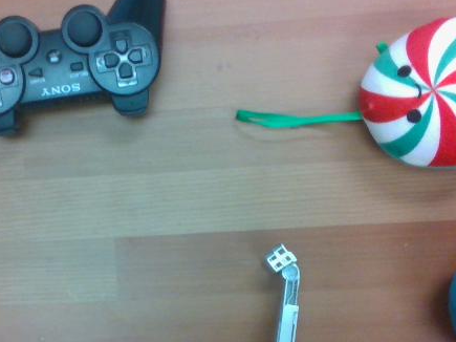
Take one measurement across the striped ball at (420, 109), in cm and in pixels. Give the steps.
Physical size ~ 9.1 cm
Edges: (420, 26), (420, 166)
Size in pixels = 166 - 26 = 140 px
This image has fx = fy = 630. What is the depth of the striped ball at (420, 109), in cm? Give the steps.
Distance = focal length * physical size / size in pixels = 630 * 9.1 / 140 = 41.0 cm
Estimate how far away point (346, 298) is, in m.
0.465
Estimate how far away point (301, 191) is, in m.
0.472
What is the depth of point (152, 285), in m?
0.469
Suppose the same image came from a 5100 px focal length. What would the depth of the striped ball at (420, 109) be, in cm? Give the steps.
Distance = focal length * physical size / size in pixels = 5100 * 9.1 / 140 = 331.5 cm
